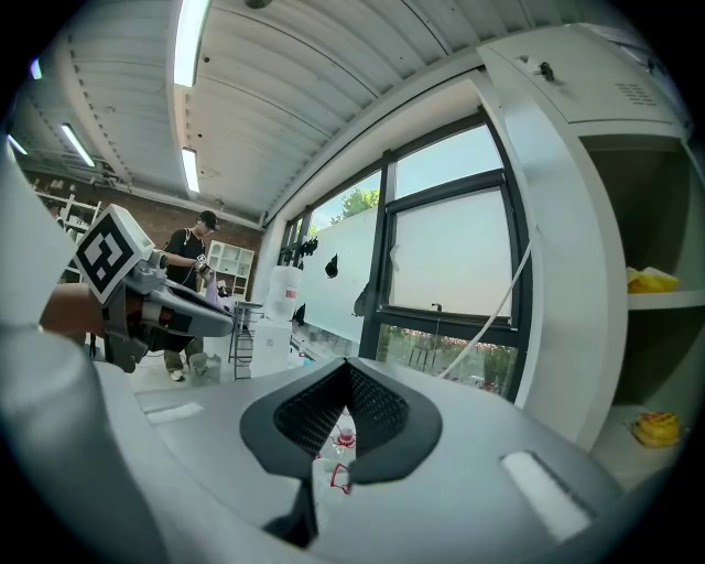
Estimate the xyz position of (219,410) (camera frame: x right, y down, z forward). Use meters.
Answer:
(-0.047, 0.048, 0.041)

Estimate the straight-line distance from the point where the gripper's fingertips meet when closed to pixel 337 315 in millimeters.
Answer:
1508

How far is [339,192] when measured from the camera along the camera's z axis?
199.2 centimetres

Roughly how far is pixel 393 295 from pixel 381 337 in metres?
0.331

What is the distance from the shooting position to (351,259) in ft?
5.135

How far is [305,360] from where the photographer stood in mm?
1619

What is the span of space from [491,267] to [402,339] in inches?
27.29

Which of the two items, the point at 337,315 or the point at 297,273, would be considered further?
the point at 337,315

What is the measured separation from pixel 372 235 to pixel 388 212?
249 millimetres

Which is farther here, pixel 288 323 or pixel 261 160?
pixel 261 160

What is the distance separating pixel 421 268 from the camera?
39.80 inches

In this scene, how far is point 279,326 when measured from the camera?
3.814 feet

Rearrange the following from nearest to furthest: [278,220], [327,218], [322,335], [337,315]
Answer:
[337,315] → [322,335] → [327,218] → [278,220]

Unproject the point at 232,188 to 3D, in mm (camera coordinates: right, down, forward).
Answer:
(-2275, -1709, 2622)

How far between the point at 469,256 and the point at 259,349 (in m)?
1.512

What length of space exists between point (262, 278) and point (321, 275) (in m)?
1.791

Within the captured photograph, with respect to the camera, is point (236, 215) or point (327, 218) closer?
point (327, 218)

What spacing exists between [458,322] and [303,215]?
2729mm

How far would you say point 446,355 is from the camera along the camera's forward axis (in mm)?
810

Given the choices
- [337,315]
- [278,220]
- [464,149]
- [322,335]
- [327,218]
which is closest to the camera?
[464,149]

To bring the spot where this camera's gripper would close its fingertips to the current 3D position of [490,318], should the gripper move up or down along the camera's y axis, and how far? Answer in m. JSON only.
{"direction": "down", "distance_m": 0.085}

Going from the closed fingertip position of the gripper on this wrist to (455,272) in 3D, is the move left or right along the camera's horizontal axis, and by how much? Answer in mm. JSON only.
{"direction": "right", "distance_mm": 597}

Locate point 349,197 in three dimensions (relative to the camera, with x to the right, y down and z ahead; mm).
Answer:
(-5, -919, 1825)

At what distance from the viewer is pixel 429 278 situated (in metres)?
0.962

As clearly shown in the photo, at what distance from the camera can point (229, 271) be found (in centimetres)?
323.0

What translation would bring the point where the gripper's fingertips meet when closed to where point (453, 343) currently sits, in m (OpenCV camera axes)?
(0.572, 0.311, 0.686)

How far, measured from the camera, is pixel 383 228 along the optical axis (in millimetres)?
1227
